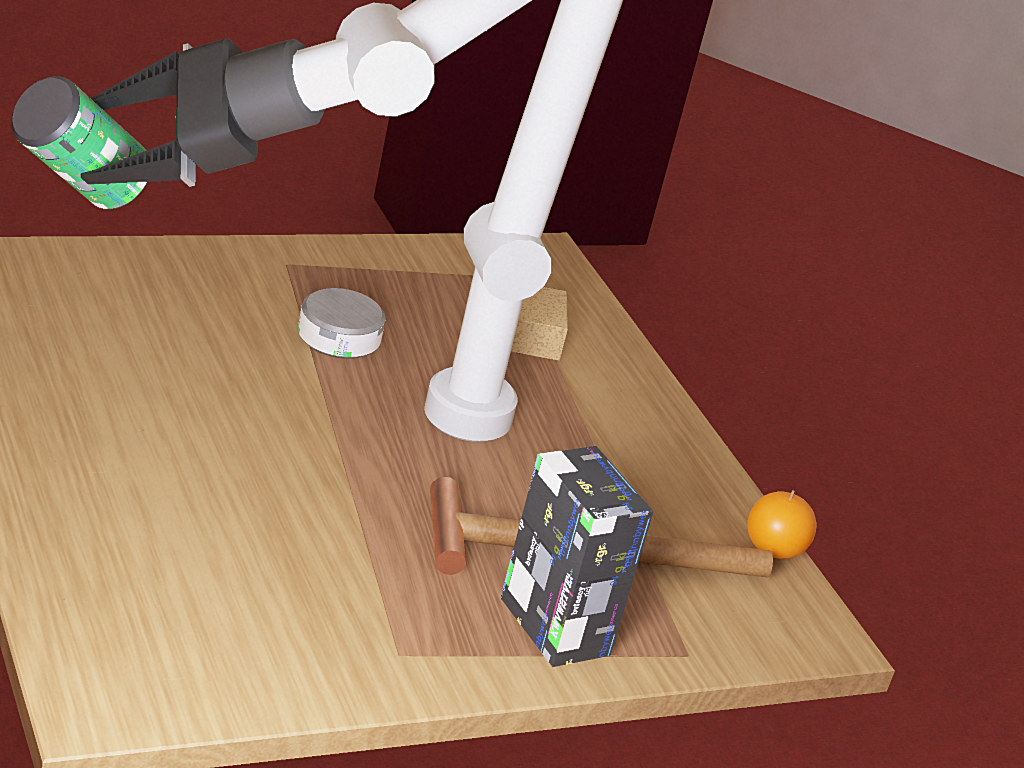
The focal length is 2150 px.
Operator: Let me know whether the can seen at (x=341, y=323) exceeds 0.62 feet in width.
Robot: no
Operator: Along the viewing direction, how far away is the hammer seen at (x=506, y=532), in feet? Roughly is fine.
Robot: Estimated at 6 feet.
